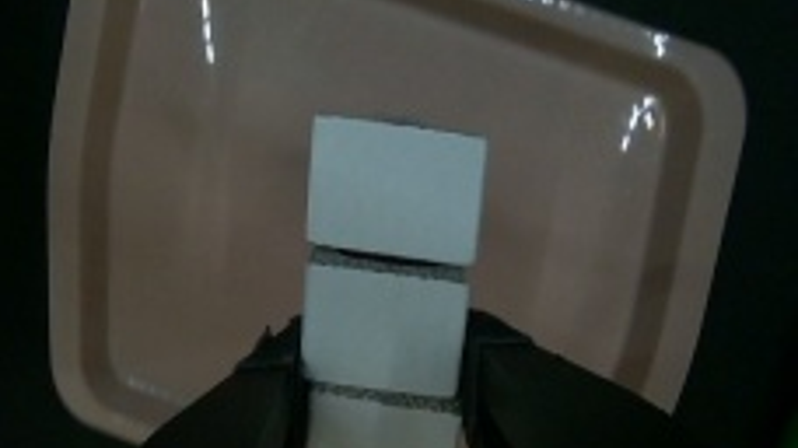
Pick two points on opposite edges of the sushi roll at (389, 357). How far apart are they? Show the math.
Actual size ≈ 3.3 cm
Edge pixels: (304, 351), (457, 362)
Apparent size = √((457 - 304)² + (362 - 351)²) = 153 px
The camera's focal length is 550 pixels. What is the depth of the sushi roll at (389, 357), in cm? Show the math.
Distance from the camera = focal length · actual size / apparent size = 550 · 3.3 / 153 = 11.9 cm
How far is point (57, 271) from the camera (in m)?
0.205
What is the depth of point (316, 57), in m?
0.189
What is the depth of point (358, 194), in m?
0.110
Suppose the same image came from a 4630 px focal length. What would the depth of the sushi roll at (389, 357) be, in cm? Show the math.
Distance from the camera = focal length · actual size / apparent size = 4630 · 3.3 / 153 = 99.9 cm
